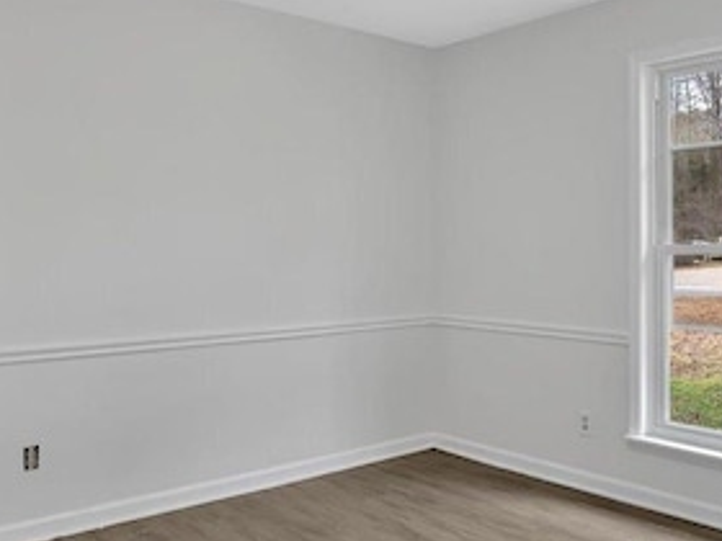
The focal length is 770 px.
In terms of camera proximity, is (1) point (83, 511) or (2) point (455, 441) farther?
(2) point (455, 441)

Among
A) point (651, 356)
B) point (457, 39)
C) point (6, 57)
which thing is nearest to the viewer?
point (6, 57)

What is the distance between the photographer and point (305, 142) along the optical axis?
4374 millimetres

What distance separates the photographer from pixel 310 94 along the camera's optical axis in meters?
4.39

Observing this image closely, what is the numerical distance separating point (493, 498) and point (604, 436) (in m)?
0.66

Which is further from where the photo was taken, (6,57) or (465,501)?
(465,501)

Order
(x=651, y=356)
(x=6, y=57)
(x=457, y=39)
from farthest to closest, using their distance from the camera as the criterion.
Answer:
1. (x=457, y=39)
2. (x=651, y=356)
3. (x=6, y=57)

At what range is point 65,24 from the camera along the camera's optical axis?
11.3 feet

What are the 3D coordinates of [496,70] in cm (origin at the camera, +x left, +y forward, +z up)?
(-81, 461, 121)

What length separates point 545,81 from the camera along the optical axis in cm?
434

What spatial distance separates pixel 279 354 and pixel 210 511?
900 mm

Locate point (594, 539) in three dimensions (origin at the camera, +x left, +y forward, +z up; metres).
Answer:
(-1.03, 3.51, -1.19)

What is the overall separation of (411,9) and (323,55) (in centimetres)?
59

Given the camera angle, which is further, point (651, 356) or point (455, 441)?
point (455, 441)

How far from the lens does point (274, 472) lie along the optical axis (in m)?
4.24

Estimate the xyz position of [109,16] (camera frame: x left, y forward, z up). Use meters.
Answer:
(1.19, 3.57, 1.21)

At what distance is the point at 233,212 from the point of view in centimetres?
406

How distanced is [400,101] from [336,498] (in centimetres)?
242

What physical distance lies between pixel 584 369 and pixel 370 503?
134 centimetres

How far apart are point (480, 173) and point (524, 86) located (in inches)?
23.3

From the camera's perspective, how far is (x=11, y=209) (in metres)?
3.31

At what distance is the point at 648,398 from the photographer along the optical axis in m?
3.96

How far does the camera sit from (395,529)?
3625 mm
